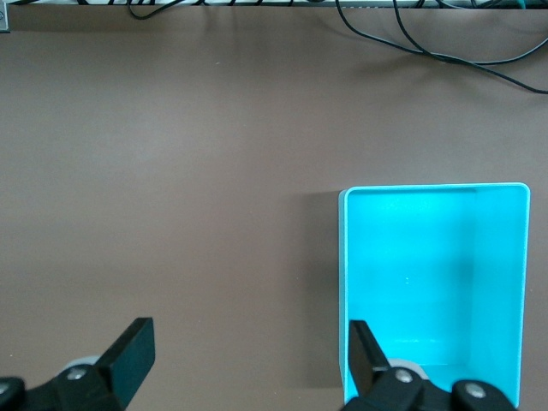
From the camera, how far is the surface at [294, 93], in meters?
Approx. 0.518 m.
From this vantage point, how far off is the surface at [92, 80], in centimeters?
Approx. 52.1 cm.
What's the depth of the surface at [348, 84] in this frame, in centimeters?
Approx. 51.6 cm.
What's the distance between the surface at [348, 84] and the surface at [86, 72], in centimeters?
Approx. 41.5 cm.
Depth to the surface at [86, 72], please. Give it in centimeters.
Approx. 52.0 cm.
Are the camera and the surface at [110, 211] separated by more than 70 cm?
No.
